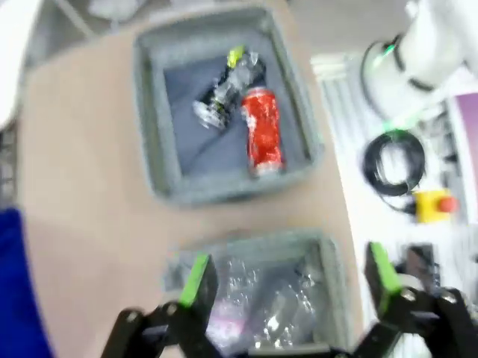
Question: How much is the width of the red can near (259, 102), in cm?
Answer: 4.2

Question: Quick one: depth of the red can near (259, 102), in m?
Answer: 0.365

